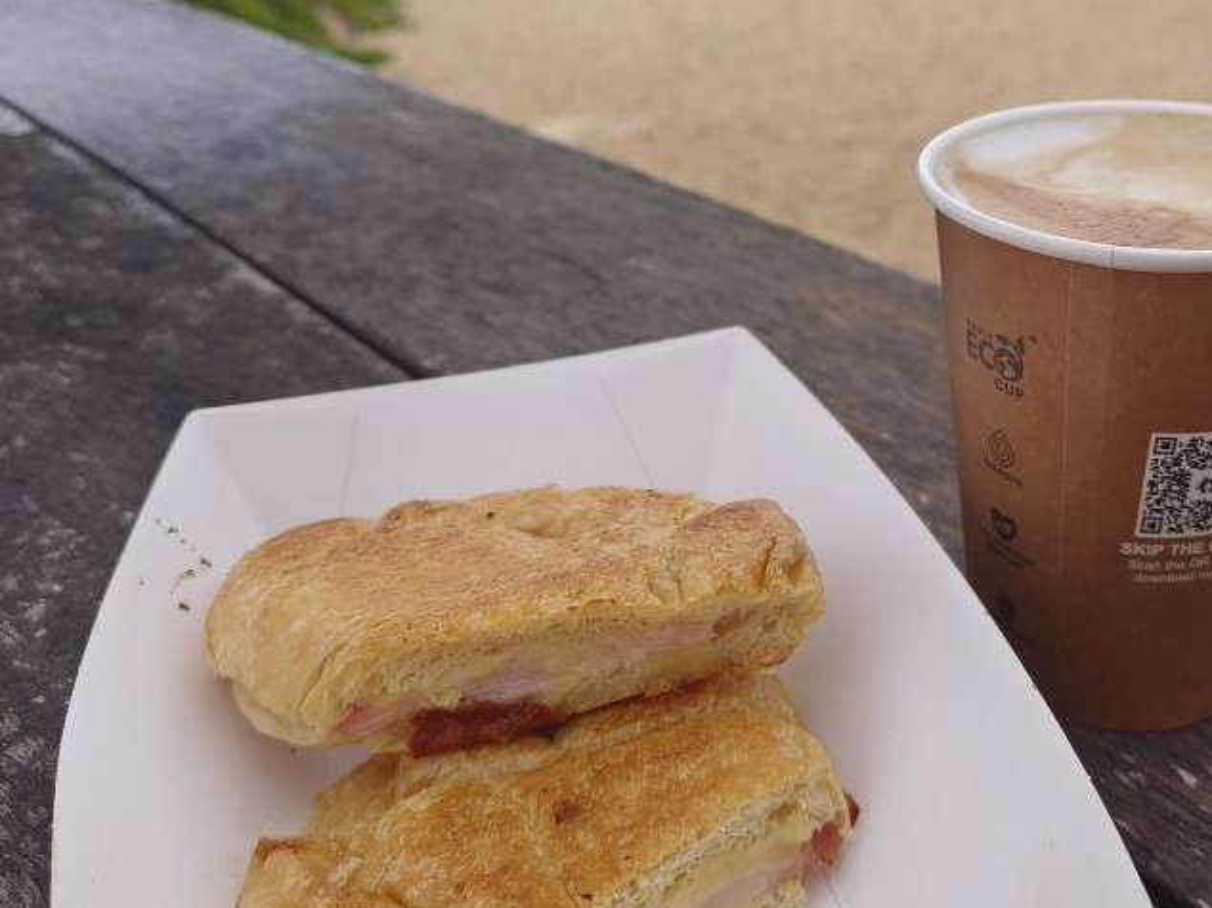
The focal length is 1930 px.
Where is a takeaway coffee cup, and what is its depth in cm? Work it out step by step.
Location: (1142, 381)
Endpoints: (1107, 727), (1165, 106)
Size in the image = sqrt((1165 - 1107)**2 + (727 - 106)**2) = 624 px
Physical size ~ 11.7 cm
Depth = focal length * physical size / size in the image = 1930 * 11.7 / 624 = 36.2 cm
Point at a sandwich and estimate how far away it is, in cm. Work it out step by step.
Location: (505, 610)
Endpoints: (213, 650), (817, 568)
Size in the image = sqrt((817 - 213)**2 + (650 - 568)**2) = 610 px
Physical size ~ 10.6 cm
Depth = focal length * physical size / size in the image = 1930 * 10.6 / 610 = 33.5 cm
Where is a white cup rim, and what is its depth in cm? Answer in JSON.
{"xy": [1165, 255], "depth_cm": 33.4}
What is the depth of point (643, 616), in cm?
32.8
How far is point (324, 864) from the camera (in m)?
0.311
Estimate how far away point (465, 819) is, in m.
0.311
